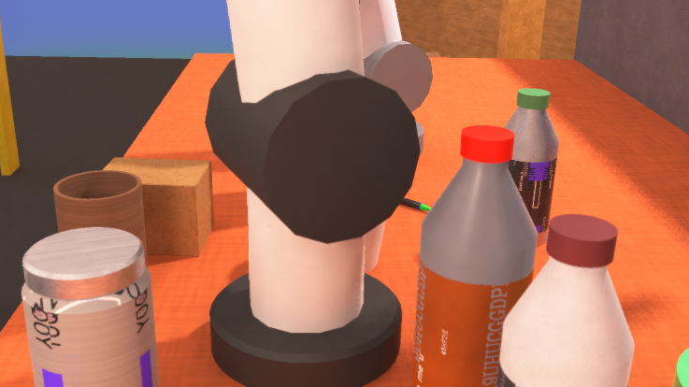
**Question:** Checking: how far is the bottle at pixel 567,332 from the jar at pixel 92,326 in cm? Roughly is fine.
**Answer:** 23 cm.

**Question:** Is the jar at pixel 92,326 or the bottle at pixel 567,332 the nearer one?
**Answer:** The bottle.

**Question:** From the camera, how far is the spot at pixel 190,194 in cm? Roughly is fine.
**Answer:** 69 cm.

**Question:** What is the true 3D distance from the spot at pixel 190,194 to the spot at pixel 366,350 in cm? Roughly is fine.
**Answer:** 25 cm.

